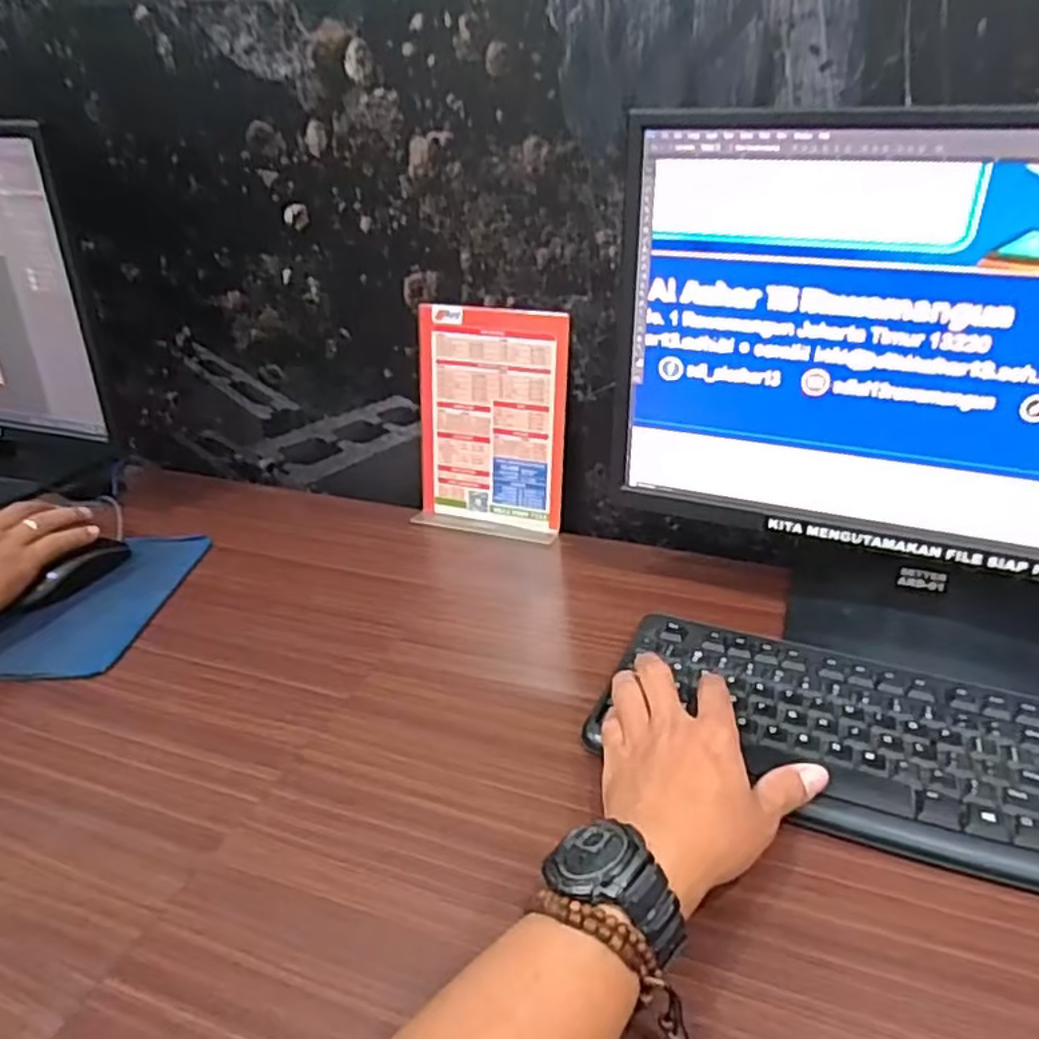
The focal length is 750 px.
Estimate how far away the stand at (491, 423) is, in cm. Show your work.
Edges: (497, 307), (487, 534)
Physical size ≈ 22.0 cm
Apparent size = sqrt((497 - 487)^2 + (534 - 307)^2) = 227 px
Distance from the camera = focal length * physical size / apparent size = 750 * 22.0 / 227 = 72.7 cm
